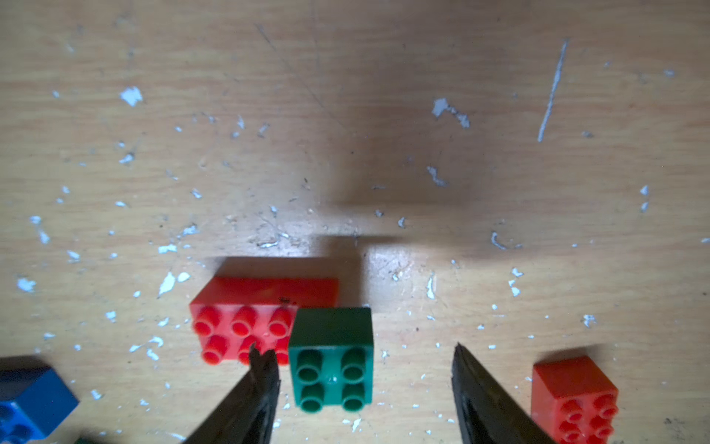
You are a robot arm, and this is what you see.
what's the real distance the point at (591, 39) to the point at (338, 326)
(in centimetres) No need to be exact. Format: JSON
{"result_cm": 13}
what's the real distance the point at (362, 53) to the point at (359, 328)
(in centimetres) No need to be exact. Format: JSON
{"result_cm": 9}
what's the real distance the point at (193, 407) to the point at (165, 395)
(in centimetres) No need to be exact. Format: JSON
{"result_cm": 2}
Tell which is farther away: the point at (193, 407) or the point at (362, 53). Format: JSON
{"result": "point at (193, 407)"}
Nearer to camera: the point at (301, 186), or the point at (338, 326)? Format: JSON
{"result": "point at (338, 326)"}
What's the distance to the point at (591, 39) from the camera position, in centimetres? No need to be exact. Format: JSON
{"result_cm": 9}
